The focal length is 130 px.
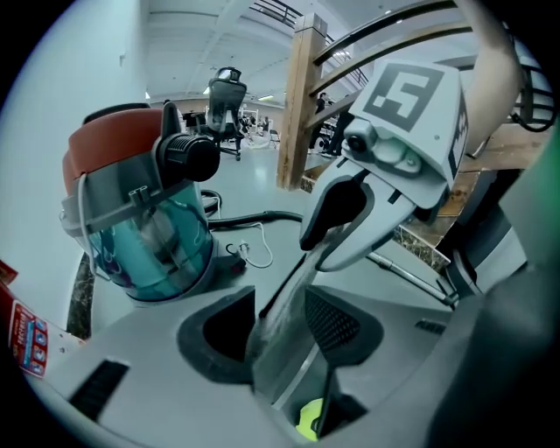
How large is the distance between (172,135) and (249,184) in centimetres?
92.2

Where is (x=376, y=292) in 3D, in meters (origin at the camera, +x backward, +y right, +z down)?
(-0.383, 0.346, 0.250)

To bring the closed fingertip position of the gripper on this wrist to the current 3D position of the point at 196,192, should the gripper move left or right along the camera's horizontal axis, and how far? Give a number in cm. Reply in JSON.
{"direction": "left", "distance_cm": 18.9}

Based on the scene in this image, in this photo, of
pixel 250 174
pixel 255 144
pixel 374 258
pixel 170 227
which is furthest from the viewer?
pixel 255 144

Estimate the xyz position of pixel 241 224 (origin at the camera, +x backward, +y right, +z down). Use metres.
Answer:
(-0.595, -0.178, 0.005)

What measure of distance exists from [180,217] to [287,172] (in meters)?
0.827

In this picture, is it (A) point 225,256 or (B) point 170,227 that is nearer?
(B) point 170,227

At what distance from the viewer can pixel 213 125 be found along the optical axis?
125.0 cm

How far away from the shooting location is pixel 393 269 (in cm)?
44.9

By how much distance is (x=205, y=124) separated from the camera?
125.8cm

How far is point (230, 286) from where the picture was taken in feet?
1.203

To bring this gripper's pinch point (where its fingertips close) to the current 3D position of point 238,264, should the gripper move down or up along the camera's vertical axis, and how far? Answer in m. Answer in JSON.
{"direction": "down", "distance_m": 0.076}

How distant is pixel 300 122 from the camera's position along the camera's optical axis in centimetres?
69.6

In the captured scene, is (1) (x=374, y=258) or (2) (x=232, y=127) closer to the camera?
(1) (x=374, y=258)

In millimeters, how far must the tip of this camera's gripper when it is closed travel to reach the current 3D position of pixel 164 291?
289

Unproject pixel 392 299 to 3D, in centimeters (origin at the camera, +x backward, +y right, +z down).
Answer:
(-35.8, 40.8, 28.0)

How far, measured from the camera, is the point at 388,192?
8.8 centimetres

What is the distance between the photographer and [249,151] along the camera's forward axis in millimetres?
2391

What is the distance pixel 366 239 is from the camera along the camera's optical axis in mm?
94

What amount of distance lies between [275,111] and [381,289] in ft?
21.073

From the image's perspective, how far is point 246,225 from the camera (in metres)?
0.603

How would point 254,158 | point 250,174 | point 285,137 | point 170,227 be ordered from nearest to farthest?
point 170,227, point 285,137, point 250,174, point 254,158

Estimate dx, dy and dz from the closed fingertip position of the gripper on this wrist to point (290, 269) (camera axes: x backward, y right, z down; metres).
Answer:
(-0.340, 0.025, 0.107)

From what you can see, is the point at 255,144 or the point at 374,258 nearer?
the point at 374,258

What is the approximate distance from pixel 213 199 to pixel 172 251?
58.0 centimetres

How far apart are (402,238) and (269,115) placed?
618.1 centimetres

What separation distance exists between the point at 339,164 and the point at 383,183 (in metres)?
0.055
